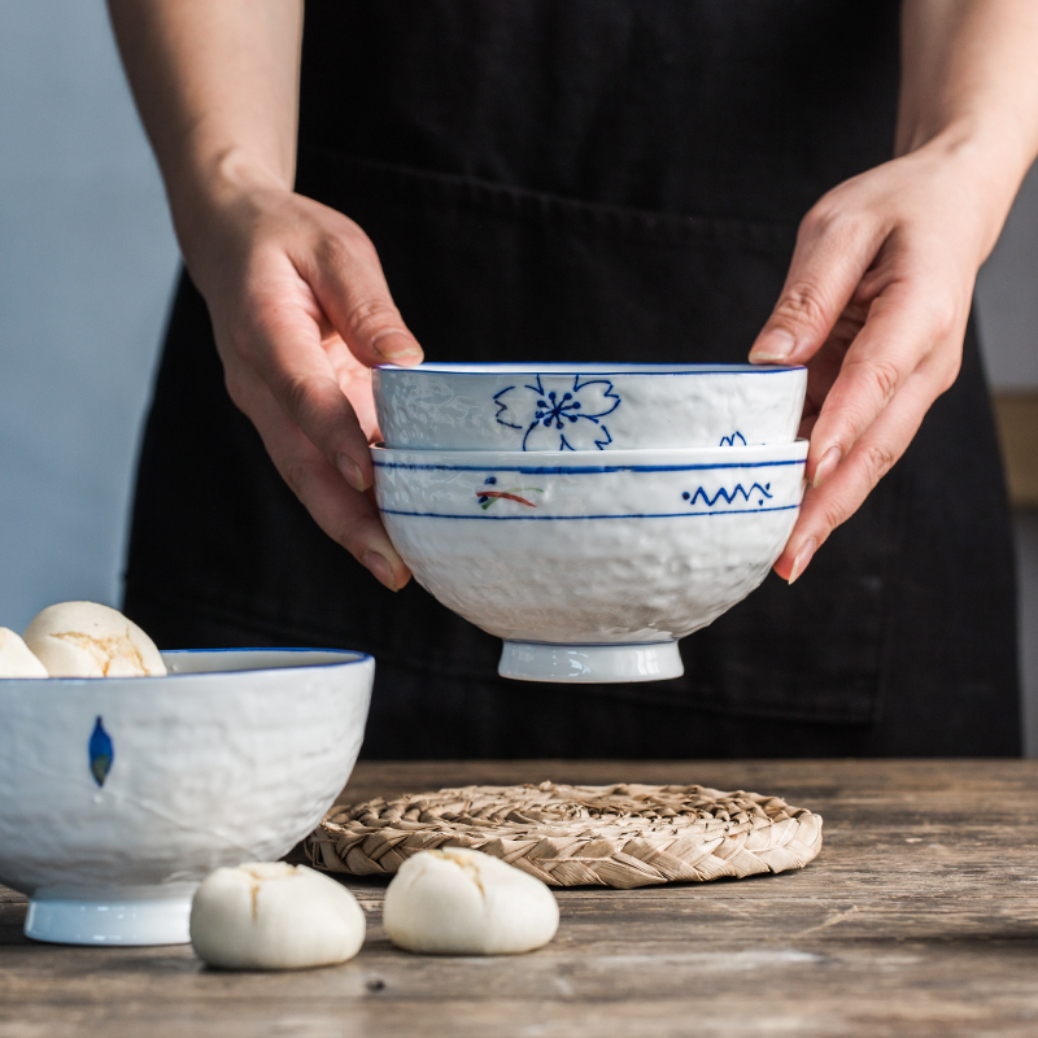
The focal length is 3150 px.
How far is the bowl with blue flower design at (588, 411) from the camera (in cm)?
82.8
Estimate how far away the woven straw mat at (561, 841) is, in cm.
88.1
